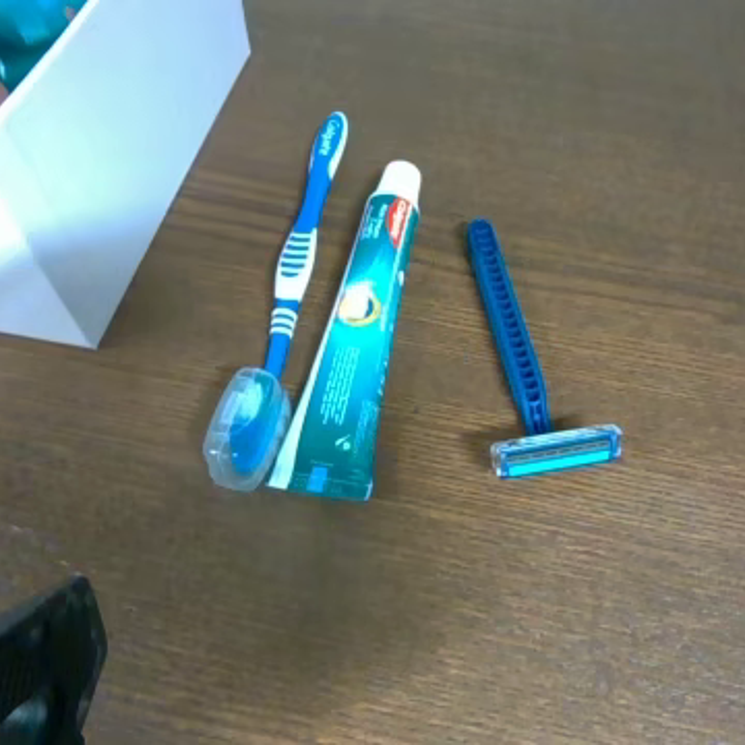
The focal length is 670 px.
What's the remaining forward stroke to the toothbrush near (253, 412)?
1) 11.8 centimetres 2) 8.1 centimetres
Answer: 1
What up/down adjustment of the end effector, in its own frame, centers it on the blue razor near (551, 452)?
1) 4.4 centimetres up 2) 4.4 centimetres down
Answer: 2
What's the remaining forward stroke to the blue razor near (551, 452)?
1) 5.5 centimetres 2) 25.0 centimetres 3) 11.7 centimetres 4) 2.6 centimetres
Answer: 3
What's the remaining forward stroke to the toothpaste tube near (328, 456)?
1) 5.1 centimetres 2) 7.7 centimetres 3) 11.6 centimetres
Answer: 3
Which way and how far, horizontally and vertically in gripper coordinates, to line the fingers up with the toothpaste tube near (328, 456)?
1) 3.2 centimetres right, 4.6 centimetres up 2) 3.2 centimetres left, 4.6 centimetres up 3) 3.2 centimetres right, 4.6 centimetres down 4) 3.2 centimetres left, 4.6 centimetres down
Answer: 4
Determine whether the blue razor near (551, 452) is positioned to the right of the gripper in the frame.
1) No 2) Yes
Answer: 2
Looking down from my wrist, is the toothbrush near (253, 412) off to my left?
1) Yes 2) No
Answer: 1
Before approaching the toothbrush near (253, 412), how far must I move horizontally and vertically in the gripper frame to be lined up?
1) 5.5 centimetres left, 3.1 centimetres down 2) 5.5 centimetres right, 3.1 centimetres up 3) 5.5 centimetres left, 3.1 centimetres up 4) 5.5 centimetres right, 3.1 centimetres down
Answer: 1
